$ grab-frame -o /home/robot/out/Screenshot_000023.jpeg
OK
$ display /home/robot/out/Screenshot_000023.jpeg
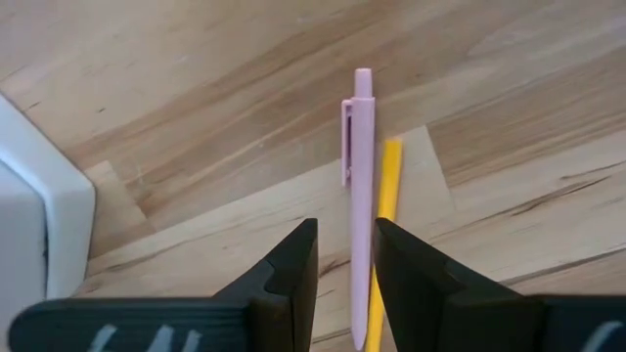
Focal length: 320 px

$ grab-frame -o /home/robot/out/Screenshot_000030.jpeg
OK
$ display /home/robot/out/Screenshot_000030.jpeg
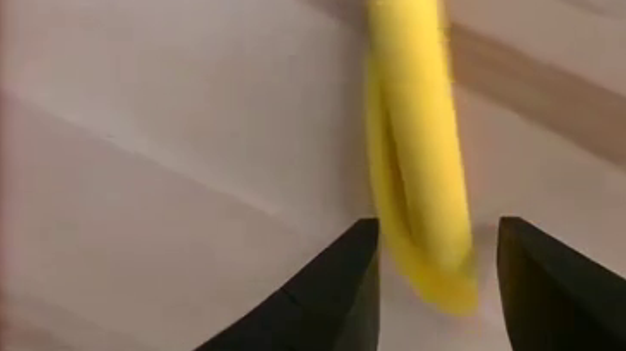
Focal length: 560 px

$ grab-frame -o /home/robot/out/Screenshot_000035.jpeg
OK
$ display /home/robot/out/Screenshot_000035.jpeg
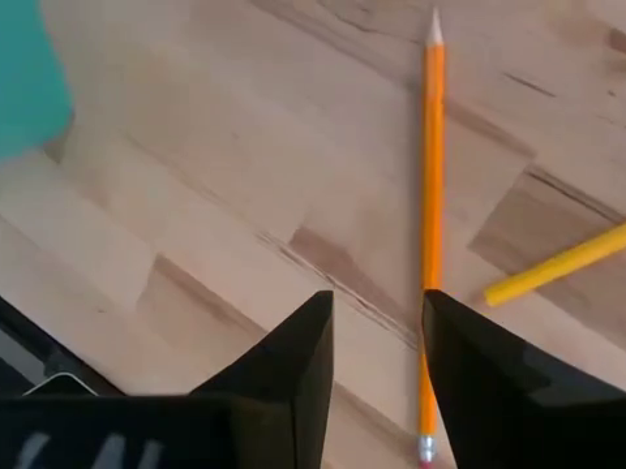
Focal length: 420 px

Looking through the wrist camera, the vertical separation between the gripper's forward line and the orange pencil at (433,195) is 12 mm up.
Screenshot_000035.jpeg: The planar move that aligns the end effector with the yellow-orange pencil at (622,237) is 89 mm right and 2 mm up.
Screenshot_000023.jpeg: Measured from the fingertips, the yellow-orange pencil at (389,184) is 39 mm away.
